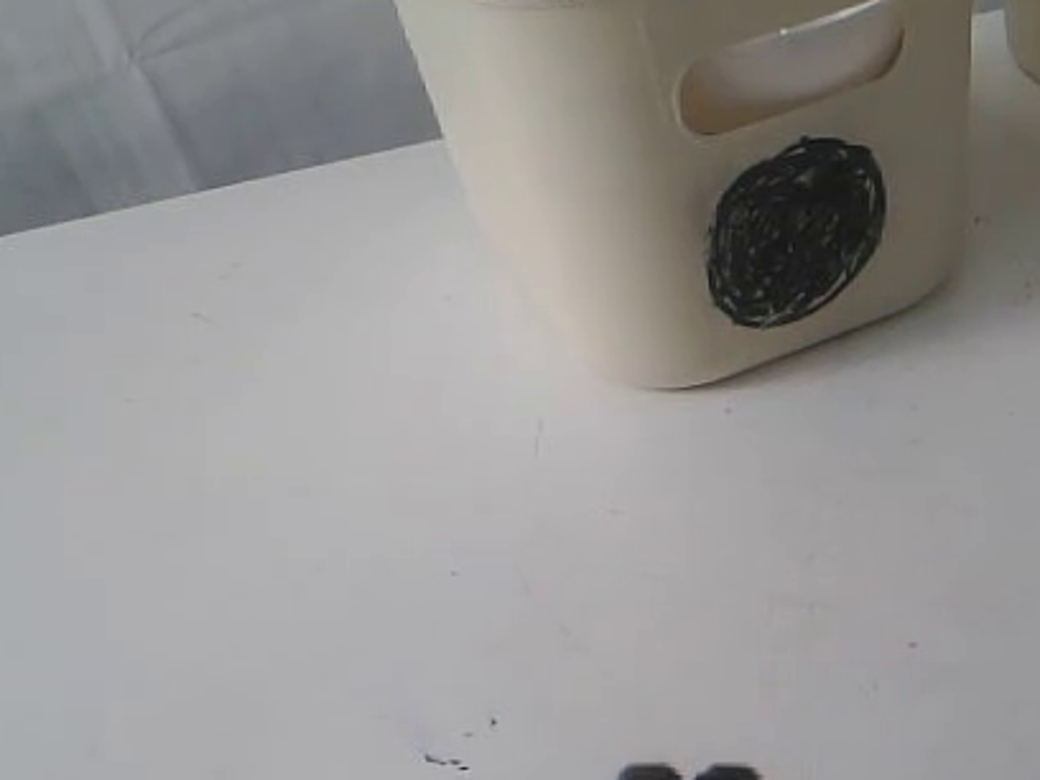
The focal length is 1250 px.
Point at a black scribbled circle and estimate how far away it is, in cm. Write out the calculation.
Position in the image: (796, 228)
Opposite edges: (709, 280), (883, 184)
Size in the image = sqrt((883 - 709)^2 + (280 - 184)^2) = 199 px
Actual size: about 6.9 cm
Depth = focal length * actual size / size in the image = 1250 * 6.9 / 199 = 43.3 cm
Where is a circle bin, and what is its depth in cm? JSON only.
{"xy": [702, 233], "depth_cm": 41.7}
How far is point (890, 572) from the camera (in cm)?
37.3
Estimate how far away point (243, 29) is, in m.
0.708
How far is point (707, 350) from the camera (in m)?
0.452
